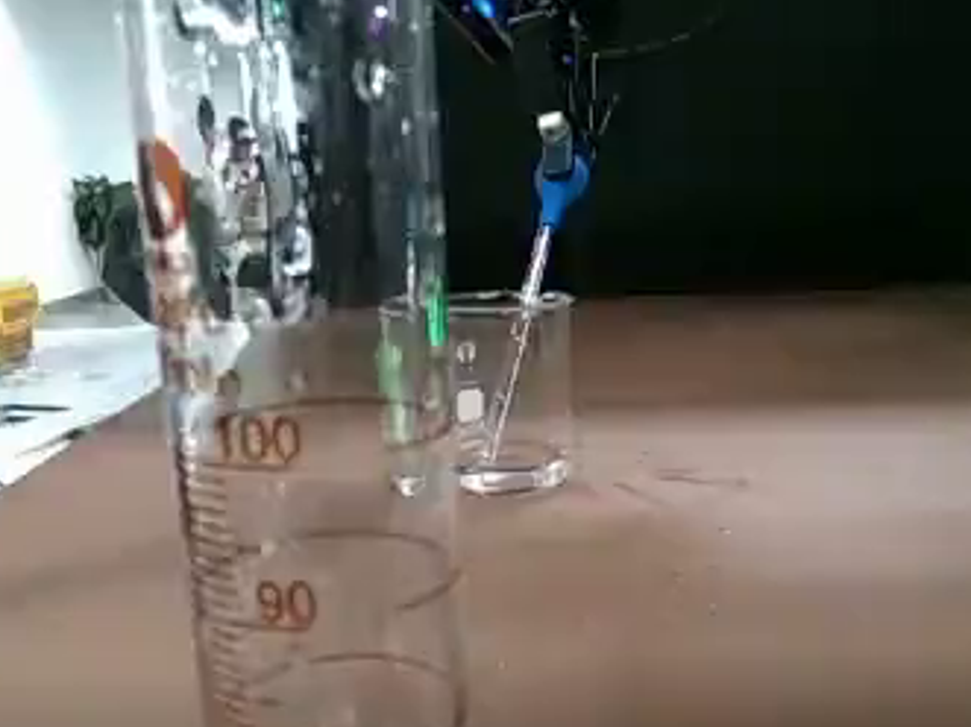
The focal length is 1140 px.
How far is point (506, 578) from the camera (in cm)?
57.9
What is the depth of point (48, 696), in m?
0.471
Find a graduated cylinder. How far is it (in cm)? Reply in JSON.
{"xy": [306, 493], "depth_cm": 11.8}
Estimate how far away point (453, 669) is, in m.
0.134
